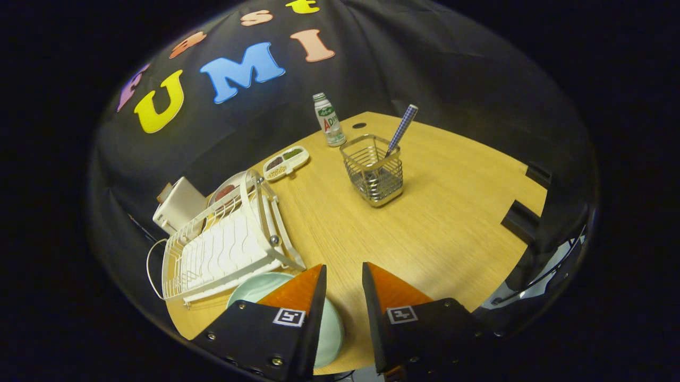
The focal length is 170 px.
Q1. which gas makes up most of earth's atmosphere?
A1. Nitrogen

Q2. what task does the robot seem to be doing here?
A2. It looks like a tabletop pick-and-place task, though the exact goal isn't clear.

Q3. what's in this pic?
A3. A fisheye view from a two-jaw gripper over a wooden table with a white dish rack, a metal basket, a bottle and some dishes, with colourful letters on a dark cloth behind.

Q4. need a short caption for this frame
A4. Gripper's-eye view of a tabletop with a dish rack and a wire basket.

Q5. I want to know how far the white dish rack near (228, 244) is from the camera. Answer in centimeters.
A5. 31.6 centimetres

